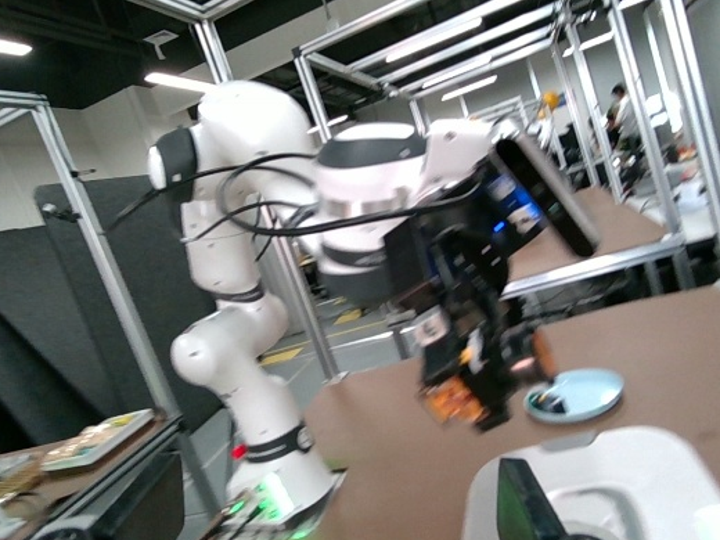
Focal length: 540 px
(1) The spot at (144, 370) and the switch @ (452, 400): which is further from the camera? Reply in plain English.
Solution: That would be the spot at (144, 370).
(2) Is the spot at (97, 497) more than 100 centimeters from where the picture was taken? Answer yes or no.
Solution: Yes
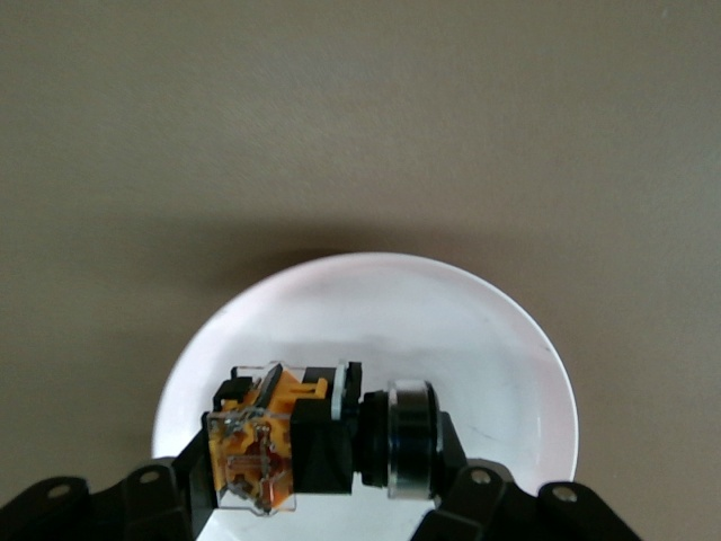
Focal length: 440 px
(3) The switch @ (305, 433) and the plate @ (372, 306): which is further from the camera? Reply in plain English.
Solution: That would be the plate.
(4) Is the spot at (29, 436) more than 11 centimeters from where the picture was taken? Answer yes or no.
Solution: Yes
